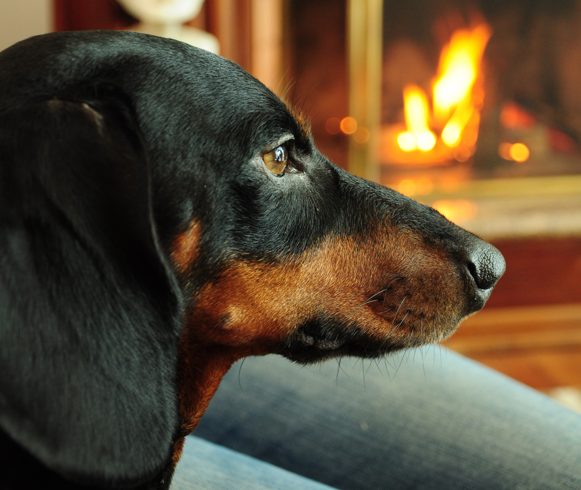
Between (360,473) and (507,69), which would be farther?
(507,69)

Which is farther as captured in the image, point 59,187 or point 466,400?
point 466,400

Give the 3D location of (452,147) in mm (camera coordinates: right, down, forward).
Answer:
(781, -469, 2717)

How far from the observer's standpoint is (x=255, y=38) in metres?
2.16

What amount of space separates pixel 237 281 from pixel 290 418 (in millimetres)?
435

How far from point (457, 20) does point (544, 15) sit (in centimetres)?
42

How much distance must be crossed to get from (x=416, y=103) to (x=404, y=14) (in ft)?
1.29

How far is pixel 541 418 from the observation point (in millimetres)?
1022

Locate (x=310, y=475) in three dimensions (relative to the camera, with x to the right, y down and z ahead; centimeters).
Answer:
(4, 43, 106)

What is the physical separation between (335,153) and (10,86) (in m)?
2.03

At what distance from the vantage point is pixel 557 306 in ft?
8.68

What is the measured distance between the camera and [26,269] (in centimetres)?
57

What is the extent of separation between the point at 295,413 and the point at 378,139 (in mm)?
1787

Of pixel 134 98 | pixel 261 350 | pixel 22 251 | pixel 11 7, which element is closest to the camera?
pixel 22 251

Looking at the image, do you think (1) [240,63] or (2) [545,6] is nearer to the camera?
(1) [240,63]

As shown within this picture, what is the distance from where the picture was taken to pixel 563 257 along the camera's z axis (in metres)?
2.60

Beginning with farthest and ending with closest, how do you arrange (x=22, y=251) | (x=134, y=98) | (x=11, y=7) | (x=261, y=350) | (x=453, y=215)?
(x=453, y=215), (x=11, y=7), (x=261, y=350), (x=134, y=98), (x=22, y=251)

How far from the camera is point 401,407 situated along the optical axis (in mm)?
1073

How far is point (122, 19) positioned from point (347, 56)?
3.09ft

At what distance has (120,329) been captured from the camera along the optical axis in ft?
2.05

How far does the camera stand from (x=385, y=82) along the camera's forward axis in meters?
2.59

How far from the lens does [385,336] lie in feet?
2.83

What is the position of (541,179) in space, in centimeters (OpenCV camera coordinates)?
(120, -31, 271)
